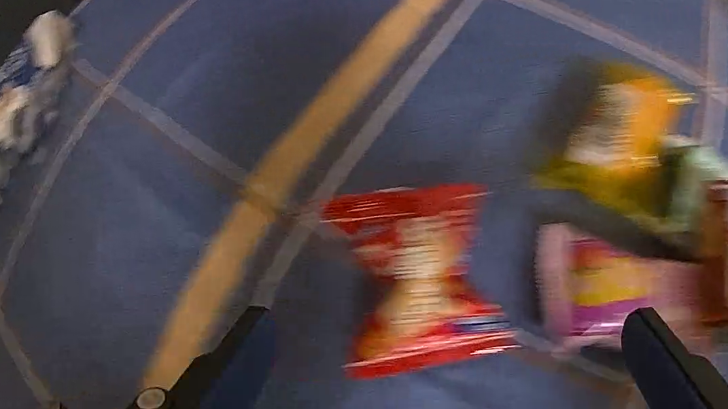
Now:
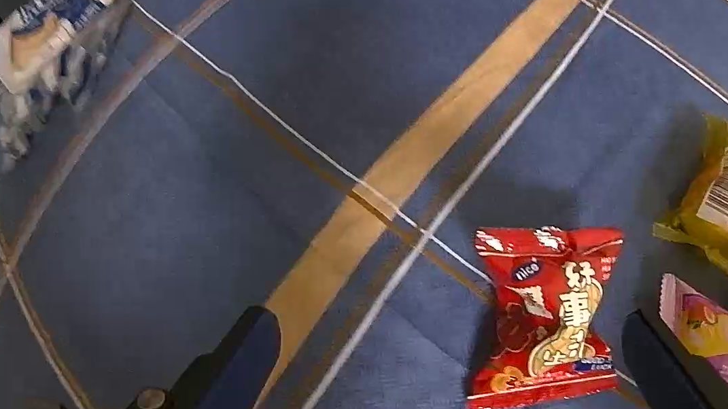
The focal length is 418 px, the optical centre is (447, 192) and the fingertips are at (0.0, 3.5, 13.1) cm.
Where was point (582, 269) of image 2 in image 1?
[432, 223]
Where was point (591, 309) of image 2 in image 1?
[444, 261]
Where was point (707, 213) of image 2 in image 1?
[580, 153]
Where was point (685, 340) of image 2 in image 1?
[575, 290]
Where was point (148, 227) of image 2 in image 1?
[98, 253]
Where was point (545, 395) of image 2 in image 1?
[433, 359]
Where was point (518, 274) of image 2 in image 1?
[362, 237]
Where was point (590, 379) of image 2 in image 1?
[482, 340]
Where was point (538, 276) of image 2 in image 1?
[385, 236]
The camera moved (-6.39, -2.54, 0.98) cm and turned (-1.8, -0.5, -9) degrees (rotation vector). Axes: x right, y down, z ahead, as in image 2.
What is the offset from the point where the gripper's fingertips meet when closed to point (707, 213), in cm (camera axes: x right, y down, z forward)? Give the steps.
In image 1: (580, 153)
Lens distortion: too large to triangulate
Depth ~ 18.9 cm
Right of the camera ~ 13.7 cm
Down from the camera ~ 1.1 cm
From the fingertips = (right, down, depth) - fingertips = (13.7, 1.1, 18.9) - (0.0, 3.5, 13.1) = (13.7, -2.4, 5.8) cm
If I closed now, would that point be between the fingertips? no
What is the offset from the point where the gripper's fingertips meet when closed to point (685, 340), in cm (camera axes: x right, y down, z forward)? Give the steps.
In image 1: (575, 290)
Lens distortion: too large to triangulate
Depth ~ 17.1 cm
Right of the camera ~ 11.6 cm
Down from the camera ~ 7.2 cm
From the fingertips = (right, down, depth) - fingertips = (11.6, 7.2, 17.1) - (0.0, 3.5, 13.1) = (11.6, 3.7, 4.0) cm
If I closed now, would that point be between the fingertips? no
